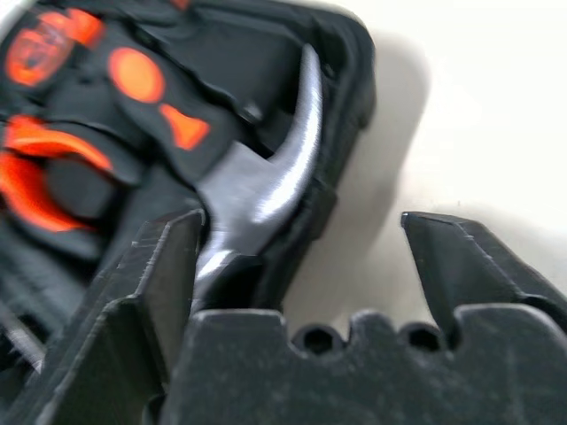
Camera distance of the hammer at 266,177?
Roughly 11.7cm.
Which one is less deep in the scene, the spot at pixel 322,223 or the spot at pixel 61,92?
The spot at pixel 322,223.
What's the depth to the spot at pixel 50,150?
Roughly 15.8cm.
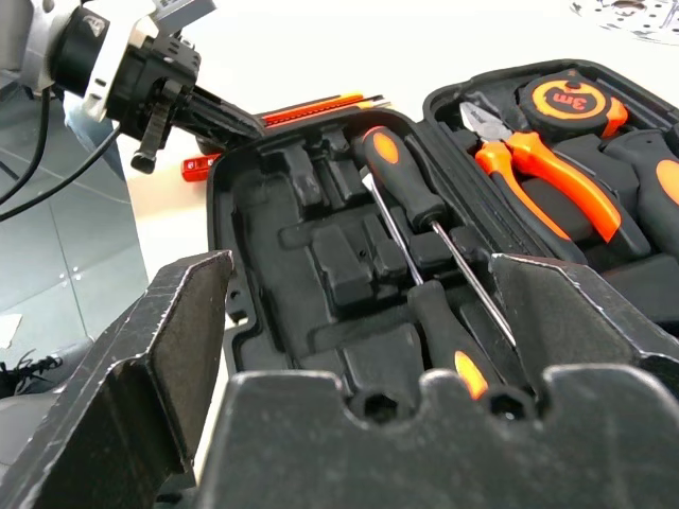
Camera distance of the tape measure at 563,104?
Roughly 27.2cm.
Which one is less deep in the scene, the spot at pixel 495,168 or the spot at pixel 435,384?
The spot at pixel 435,384.
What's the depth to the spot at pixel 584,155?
Roughly 24.7cm.
